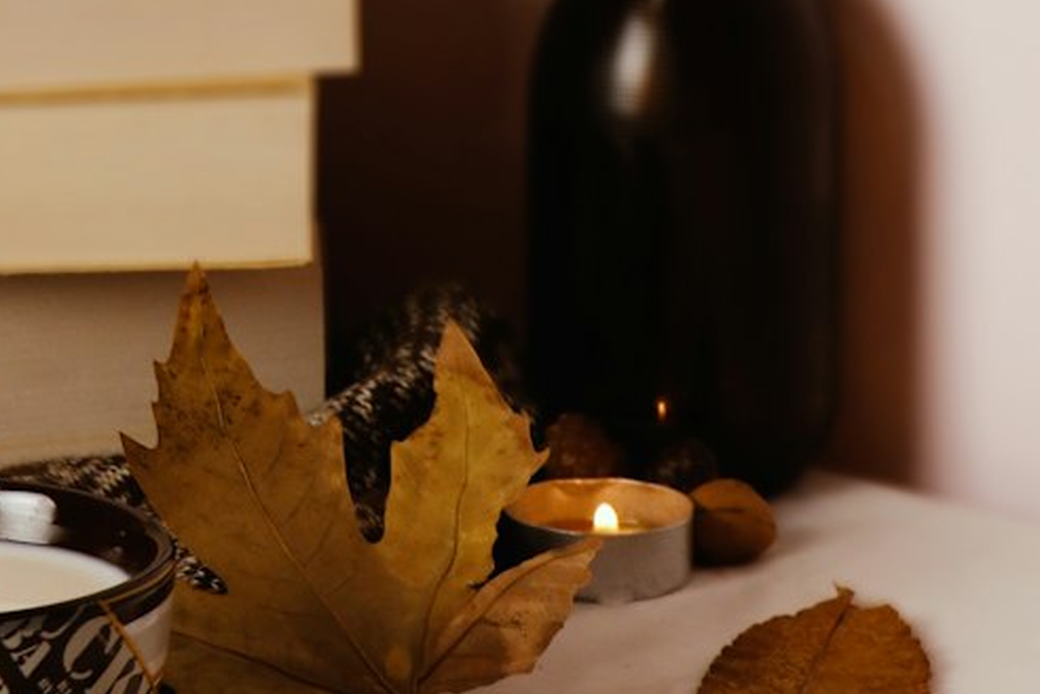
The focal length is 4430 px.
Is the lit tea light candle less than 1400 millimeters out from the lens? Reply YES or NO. YES
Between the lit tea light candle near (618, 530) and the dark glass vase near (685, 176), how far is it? 100 millimeters
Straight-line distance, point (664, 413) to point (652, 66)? 82 millimeters
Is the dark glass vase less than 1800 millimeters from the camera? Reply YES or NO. YES
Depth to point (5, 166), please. 1008 millimeters
